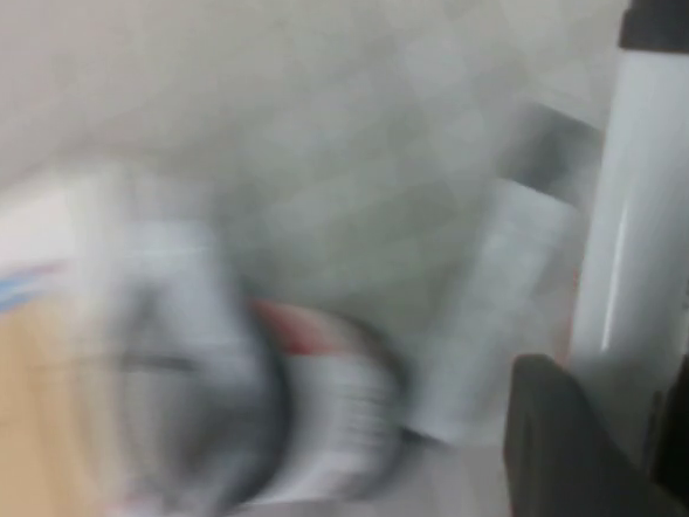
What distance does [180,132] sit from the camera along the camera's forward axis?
0.419 m

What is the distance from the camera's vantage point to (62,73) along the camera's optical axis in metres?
0.482

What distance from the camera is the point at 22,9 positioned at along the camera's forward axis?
50.8cm

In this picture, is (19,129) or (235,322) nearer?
(235,322)

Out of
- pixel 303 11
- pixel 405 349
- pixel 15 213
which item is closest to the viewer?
pixel 405 349

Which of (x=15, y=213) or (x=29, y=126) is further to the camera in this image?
(x=29, y=126)

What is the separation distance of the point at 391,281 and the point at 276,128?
0.110m

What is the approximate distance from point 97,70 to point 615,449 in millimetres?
449

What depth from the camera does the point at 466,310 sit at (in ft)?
0.991

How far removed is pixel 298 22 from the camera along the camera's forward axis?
375mm

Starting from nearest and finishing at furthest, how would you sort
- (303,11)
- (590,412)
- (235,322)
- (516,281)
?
(590,412) < (235,322) < (516,281) < (303,11)

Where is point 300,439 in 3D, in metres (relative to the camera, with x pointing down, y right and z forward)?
(0.064, -0.016, 0.249)

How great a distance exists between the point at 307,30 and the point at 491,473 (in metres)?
0.237

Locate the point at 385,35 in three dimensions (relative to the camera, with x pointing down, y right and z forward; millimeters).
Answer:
(-108, 20, 346)

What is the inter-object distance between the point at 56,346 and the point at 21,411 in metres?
0.040

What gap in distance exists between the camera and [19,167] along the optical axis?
494mm

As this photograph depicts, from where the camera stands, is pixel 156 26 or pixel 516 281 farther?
pixel 156 26

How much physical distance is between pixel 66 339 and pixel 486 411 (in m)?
0.214

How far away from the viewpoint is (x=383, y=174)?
1.120 feet

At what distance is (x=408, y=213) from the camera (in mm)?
332

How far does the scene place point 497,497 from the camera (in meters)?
0.280

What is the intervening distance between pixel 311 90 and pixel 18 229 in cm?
18.8

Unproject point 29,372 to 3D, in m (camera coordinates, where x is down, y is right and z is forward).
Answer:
(0.060, -0.165, 0.372)
